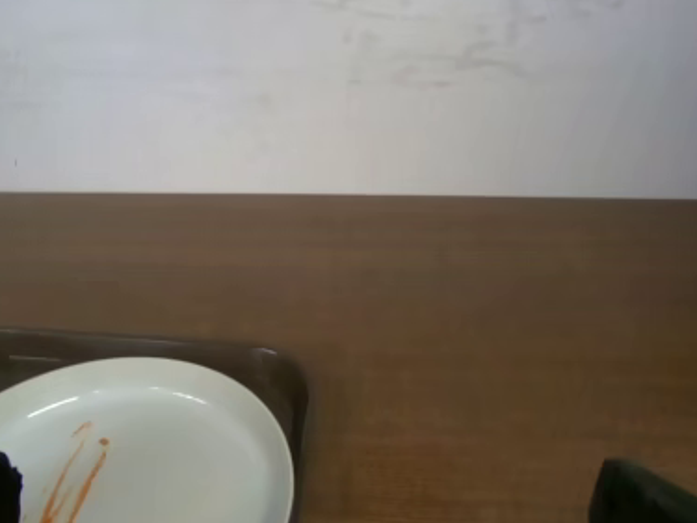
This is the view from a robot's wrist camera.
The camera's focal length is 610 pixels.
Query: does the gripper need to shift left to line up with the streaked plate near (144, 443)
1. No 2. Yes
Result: 2.
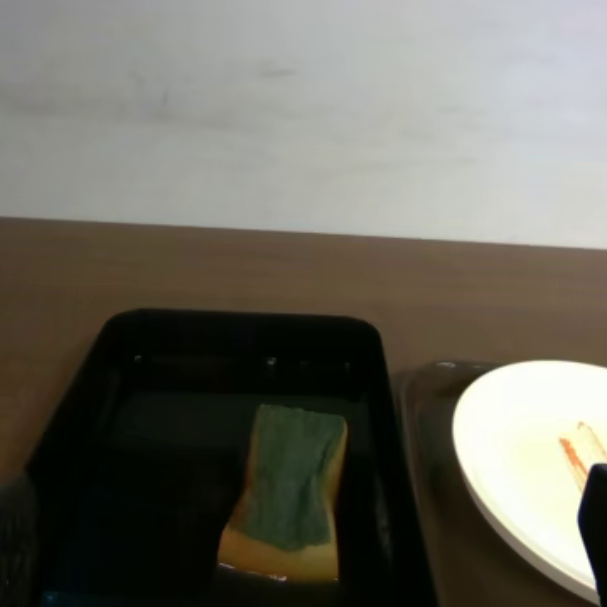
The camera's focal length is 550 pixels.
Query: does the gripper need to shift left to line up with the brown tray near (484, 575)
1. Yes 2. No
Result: 2.
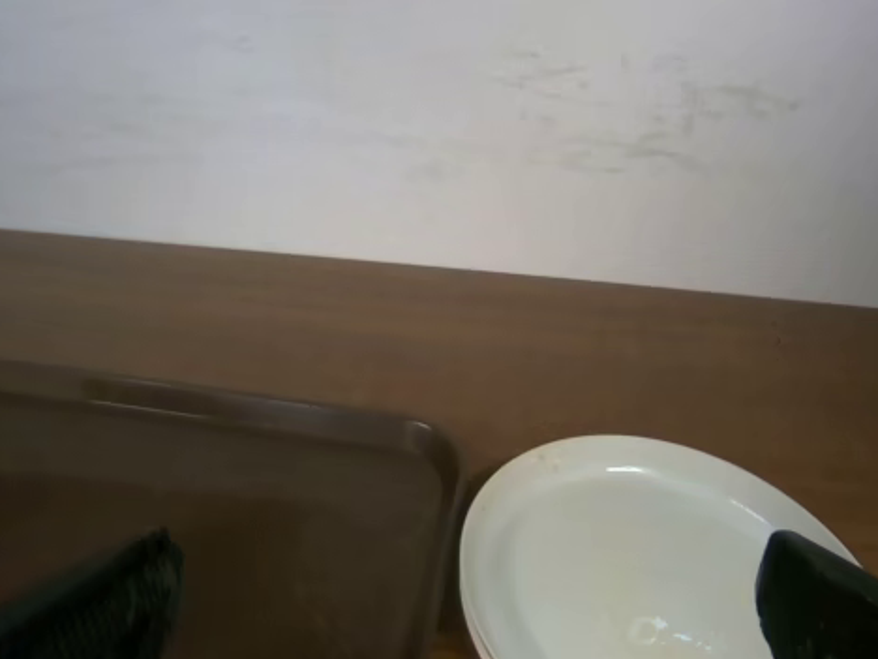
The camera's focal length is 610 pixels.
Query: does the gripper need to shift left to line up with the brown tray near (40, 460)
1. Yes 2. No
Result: 1.
